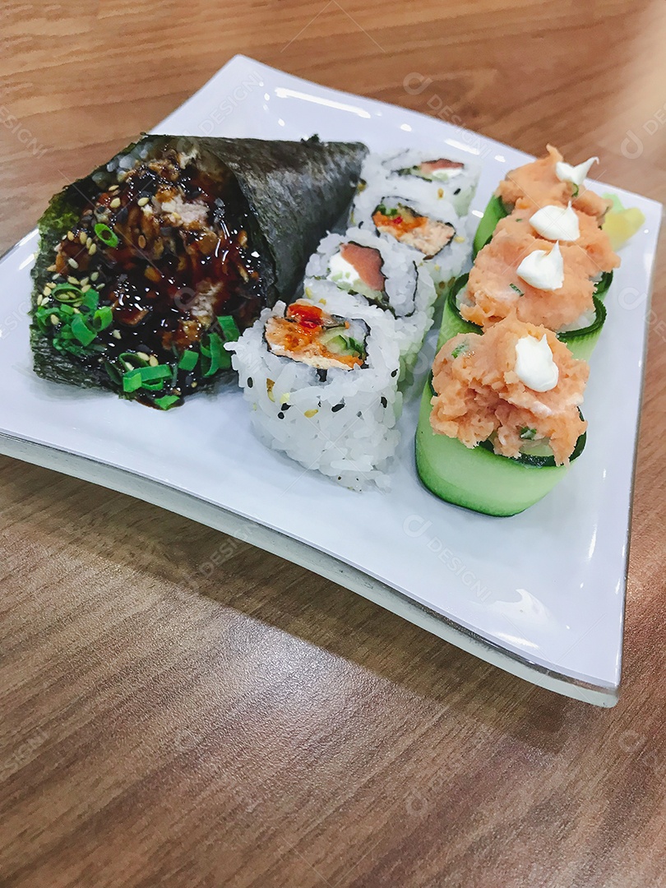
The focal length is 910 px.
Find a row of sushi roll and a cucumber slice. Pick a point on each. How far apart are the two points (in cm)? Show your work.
Row of sushi roll: pixel (520, 343), depth ~ 24.2 cm
Cucumber slice: pixel (481, 472), depth ~ 24.8 cm
Difference across the image ~ 3.5 cm
Depth difference = 24.8 - 24.2 = 0.6 cm
Straight-line distance = sqrt(difference across the image**2 + depth difference**2) = sqrt(3.5**2 + 0.6**2) = 3.6 cm
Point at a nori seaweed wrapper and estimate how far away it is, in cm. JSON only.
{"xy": [248, 191], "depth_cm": 28.1}
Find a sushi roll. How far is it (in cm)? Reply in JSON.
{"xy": [178, 258], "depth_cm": 27.2}
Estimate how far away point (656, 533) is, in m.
0.282
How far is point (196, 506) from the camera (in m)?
0.243
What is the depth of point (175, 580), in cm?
25.2
